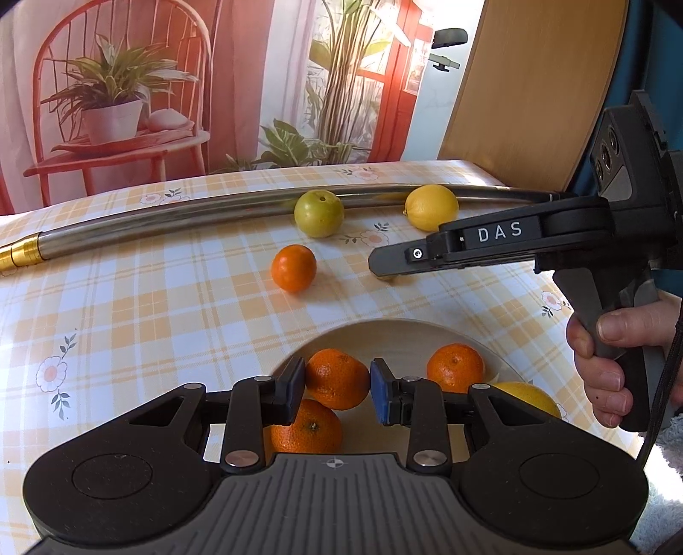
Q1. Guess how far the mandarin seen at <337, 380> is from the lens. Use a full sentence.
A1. From where the picture was taken, the mandarin seen at <337, 380> is about 135 millimeters away.

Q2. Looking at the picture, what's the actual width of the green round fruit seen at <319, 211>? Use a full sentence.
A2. A grasp on the green round fruit seen at <319, 211> requires a jaw opening of about 47 millimeters.

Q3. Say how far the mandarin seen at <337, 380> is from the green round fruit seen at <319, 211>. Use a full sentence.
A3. The 3D distance between the mandarin seen at <337, 380> and the green round fruit seen at <319, 211> comes to 191 millimeters.

